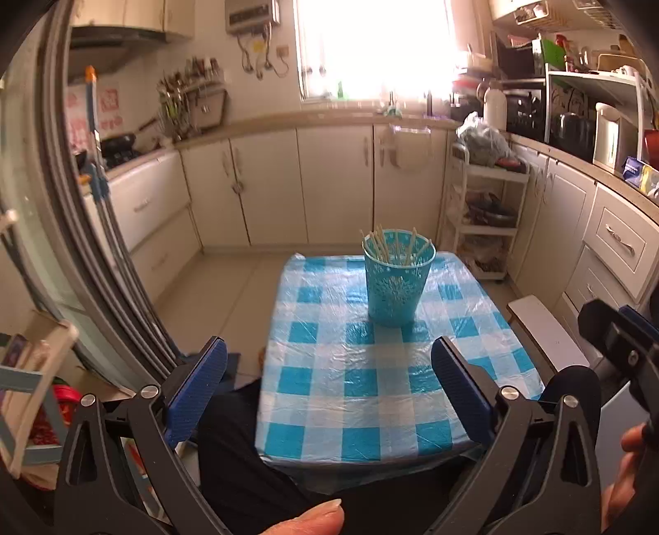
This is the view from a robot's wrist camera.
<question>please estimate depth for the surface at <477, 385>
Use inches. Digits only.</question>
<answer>2.8</answer>
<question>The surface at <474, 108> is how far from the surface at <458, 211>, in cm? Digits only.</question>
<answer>78.5</answer>
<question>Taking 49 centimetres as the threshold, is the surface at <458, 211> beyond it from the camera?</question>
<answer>yes</answer>
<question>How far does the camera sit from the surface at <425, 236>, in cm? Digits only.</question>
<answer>133.6</answer>
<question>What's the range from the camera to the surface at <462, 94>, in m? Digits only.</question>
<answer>1.063</answer>
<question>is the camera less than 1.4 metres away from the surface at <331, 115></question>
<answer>yes</answer>
